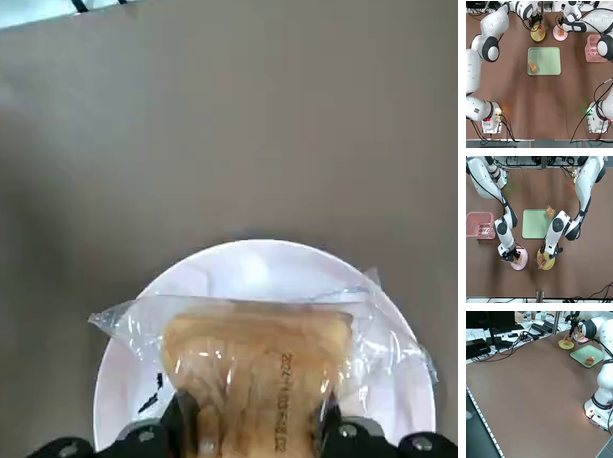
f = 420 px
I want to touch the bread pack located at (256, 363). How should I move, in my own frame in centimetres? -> 0.1 to the left, then 1.3 up, then 0.4 back
